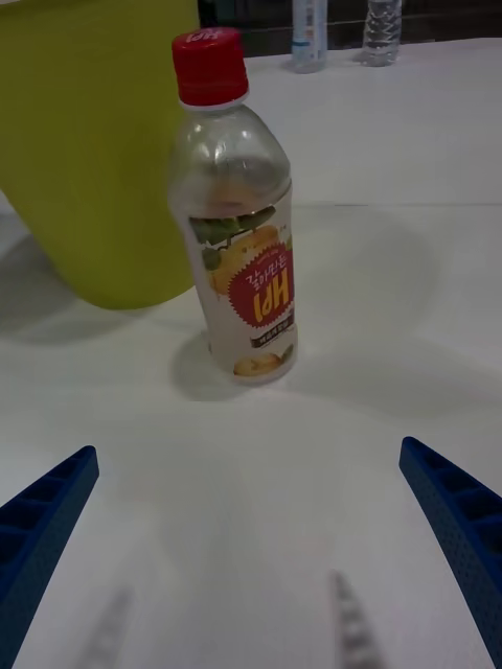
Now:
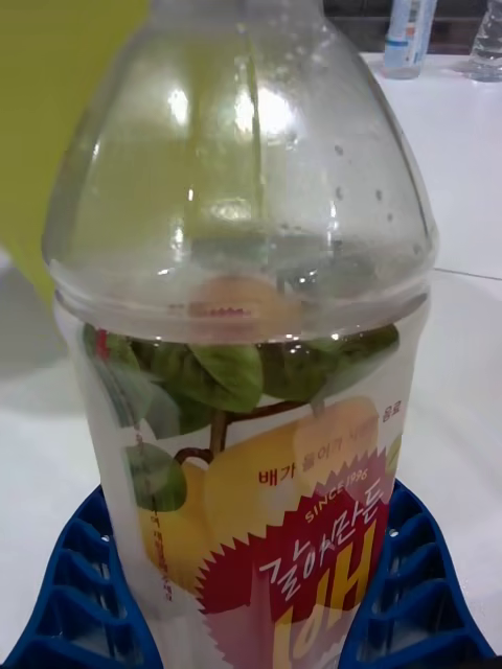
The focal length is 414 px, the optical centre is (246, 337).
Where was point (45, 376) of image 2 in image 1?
[56, 320]
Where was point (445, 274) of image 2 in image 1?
[352, 206]
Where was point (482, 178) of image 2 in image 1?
[378, 138]
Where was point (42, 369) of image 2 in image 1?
[52, 316]
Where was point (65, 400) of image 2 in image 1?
[76, 332]
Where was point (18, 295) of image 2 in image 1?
[19, 272]
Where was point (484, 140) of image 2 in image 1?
[378, 111]
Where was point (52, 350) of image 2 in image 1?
[58, 303]
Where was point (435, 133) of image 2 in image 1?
[340, 110]
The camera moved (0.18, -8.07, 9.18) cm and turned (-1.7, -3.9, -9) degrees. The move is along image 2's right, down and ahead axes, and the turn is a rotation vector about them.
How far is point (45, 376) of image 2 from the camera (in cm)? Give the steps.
In image 1: (56, 320)
Lens distortion: small
Without the rotation = (56, 320) rotated by (1.7, 3.9, 9) degrees = (94, 282)
Shift in y = 282 - 376 = -94 px
Pixels from centre = 282 - 337 = -55 px
Depth = (focal length · move down - pixels from centre · move ahead) / shift = (414 · (-8.07) - (-55) · 9.18) / (-94) = (-3340.98 - (-504.9)) / (-94) = -2836.08 / (-94) = 30.2 cm
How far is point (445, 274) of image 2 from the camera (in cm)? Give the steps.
In image 1: (352, 206)
Lens distortion: small
Without the rotation = (352, 206) rotated by (1.7, 3.9, 9) degrees = (405, 210)
Shift in y = 210 - 274 = -64 px
Pixels from centre = 210 - 337 = -127 px
Depth = (focal length · move down - pixels from centre · move ahead) / shift = (414 · (-8.07) - (-127) · 9.18) / (-64) = (-3340.98 - (-1165.86)) / (-64) = -2175.12 / (-64) = 34.0 cm
